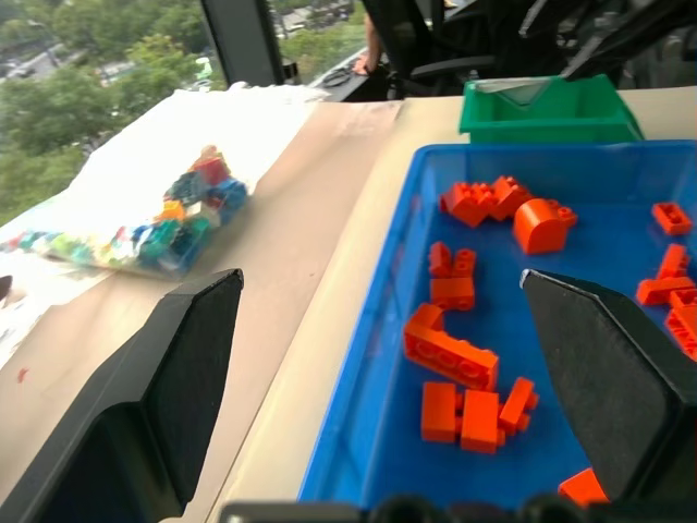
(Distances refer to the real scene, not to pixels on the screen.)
Please compute the straight-line distance between the point at <492, 85> and the point at <663, 357>. Tell me briefly.
I get 0.453 m.
Estimate the true distance between the point at <145, 153> and the point at <233, 224>. Tell me briefly.
Roughly 0.137 m.
Estimate depth: the point at <145, 153>. Tell me briefly.
About 0.469 m.
